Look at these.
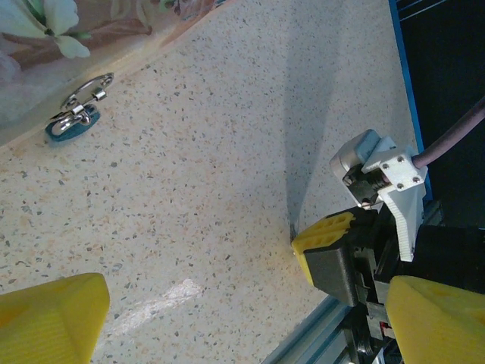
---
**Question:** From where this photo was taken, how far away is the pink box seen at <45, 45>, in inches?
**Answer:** About 3.5 inches.

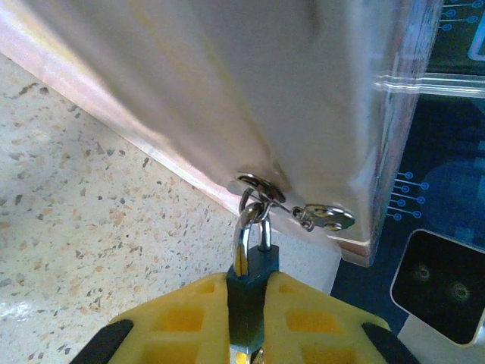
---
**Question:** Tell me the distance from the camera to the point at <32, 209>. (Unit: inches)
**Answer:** 3.4 inches, roughly.

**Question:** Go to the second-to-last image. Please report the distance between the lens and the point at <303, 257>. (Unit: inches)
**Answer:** About 9.5 inches.

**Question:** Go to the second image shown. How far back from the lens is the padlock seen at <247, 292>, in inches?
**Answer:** Looks like 3.2 inches.

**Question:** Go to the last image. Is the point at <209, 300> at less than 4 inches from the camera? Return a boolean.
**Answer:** true

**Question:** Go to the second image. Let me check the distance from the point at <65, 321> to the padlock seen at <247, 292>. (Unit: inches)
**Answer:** The distance is about 2.8 inches.

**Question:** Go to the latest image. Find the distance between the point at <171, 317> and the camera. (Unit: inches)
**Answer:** Looks like 2.8 inches.

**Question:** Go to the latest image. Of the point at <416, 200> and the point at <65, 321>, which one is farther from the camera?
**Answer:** The point at <416, 200> is more distant.

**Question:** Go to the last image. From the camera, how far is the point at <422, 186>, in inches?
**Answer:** Somewhere near 28.2 inches.

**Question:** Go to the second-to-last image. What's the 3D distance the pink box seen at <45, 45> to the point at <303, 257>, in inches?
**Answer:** Somewhere around 8.4 inches.

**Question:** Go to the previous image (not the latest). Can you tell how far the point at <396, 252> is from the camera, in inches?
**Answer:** Somewhere near 7.5 inches.

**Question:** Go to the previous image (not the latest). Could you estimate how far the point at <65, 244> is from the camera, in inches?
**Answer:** 6.3 inches from the camera.

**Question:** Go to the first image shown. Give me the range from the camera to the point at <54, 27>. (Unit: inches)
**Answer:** Estimated at 3.6 inches.

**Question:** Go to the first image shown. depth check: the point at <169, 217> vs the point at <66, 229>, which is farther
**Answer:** The point at <169, 217> is more distant.

